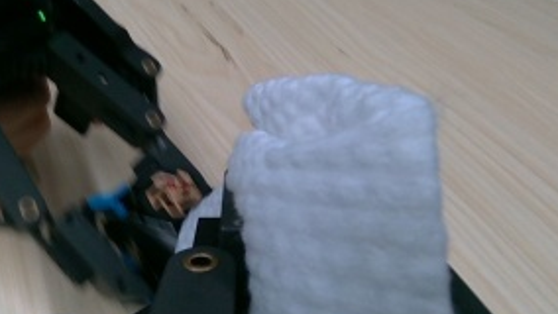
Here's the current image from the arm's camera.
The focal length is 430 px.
In camera coordinates, pixel (179, 293) has a depth of 2.5 in.
Measured from the camera, pixel (458, 124) is 11.0 in away.
Pixel (57, 65) has a depth from the camera of 5.8 in.
Comparing pixel (545, 207) with pixel (26, 108), the nearer to the camera is pixel (26, 108).
Pixel (213, 236) has a depth from the camera of 3.4 in.
The camera's distance to pixel (85, 106) comes out to 6.2 in.
